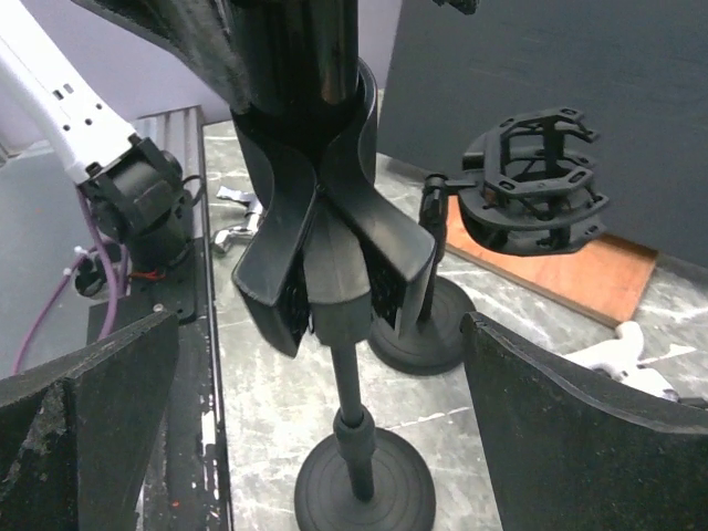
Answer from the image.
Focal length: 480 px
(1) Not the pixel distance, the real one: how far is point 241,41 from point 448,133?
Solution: About 44.8 cm, straight-line.
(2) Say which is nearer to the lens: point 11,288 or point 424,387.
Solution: Point 424,387 is closer to the camera.
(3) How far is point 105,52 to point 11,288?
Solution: Roughly 34.2 cm in a straight line.
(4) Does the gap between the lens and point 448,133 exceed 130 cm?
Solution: no
